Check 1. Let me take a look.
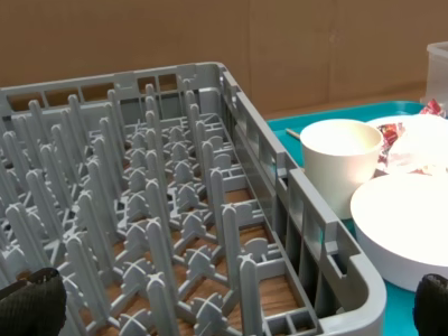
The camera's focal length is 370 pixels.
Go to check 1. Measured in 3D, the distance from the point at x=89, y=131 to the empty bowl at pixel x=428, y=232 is 467 mm.
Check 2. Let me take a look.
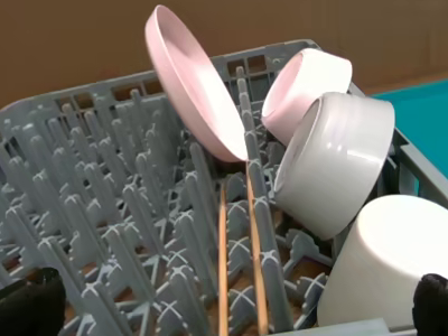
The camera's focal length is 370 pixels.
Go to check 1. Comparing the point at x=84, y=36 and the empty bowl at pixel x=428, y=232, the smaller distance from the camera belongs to the empty bowl at pixel x=428, y=232.
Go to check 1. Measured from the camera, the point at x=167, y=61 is 569 mm away.
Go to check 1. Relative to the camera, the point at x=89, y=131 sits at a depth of 555 mm.
